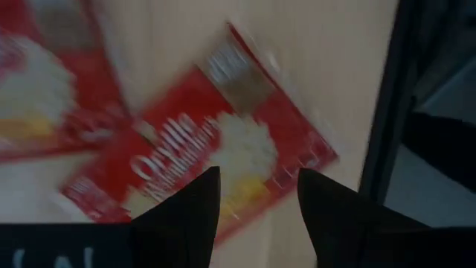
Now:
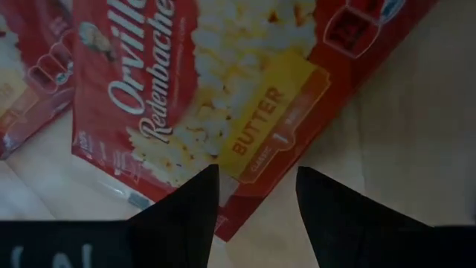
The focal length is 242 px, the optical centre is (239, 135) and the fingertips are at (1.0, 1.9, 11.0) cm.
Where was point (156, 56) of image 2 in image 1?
[183, 155]
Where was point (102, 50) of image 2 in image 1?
[146, 138]
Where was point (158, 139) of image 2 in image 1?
[153, 198]
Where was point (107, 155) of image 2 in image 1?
[96, 200]
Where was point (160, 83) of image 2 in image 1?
[177, 168]
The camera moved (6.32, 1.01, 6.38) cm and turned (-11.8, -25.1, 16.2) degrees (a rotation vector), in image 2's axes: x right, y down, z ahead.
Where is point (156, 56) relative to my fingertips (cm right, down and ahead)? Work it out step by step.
Match in image 1: (183, 155)
Lens distortion: small
With the camera's turn undone = (183, 155) rotated by (11.8, 25.1, -16.2) degrees = (290, 104)
Parallax in x = 290 - 156 = 134 px
Pixels from centre = 290 - 239 = 51 px
Depth = (focal length * move right - pixels from centre * move ahead) / parallax = (242 * 6.32 - 51 * 6.38) / 134 = (1529.44 - 325.38) / 134 = 1204.06 / 134 = 9.0 cm
Right of the camera = (x - centre x) * depth / focal length = (156 - 239) * 9.0 / 242 = -3.1 cm
Down from the camera = (y - centre y) * depth / focal length = (56 - 135) * 9.0 / 242 = -2.9 cm
Offset = (right, down, depth) - fingertips = (-3.1, -2.9, 9.0) - (1.0, 1.9, 11.0) = (-4.1, -4.8, -2.0) cm
Between the fingers? no
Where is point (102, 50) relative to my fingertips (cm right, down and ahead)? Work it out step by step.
Match in image 1: (146, 138)
Lens distortion: small
With the camera's turn undone = (146, 138) rotated by (11.8, 25.1, -16.2) degrees = (252, 99)
Parallax in x = 252 - 102 = 150 px
Pixels from centre = 252 - 239 = 13 px
Depth = (focal length * move right - pixels from centre * move ahead) / parallax = (242 * 6.32 - 13 * 6.38) / 150 = (1529.44 - 82.94) / 150 = 1446.5 / 150 = 9.6 cm
Right of the camera = (x - centre x) * depth / focal length = (102 - 239) * 9.6 / 242 = -5.4 cm
Down from the camera = (y - centre y) * depth / focal length = (50 - 135) * 9.6 / 242 = -3.4 cm
Offset = (right, down, depth) - fingertips = (-5.4, -3.4, 9.6) - (1.0, 1.9, 11.0) = (-6.4, -5.3, -1.4) cm
Between the fingers? no
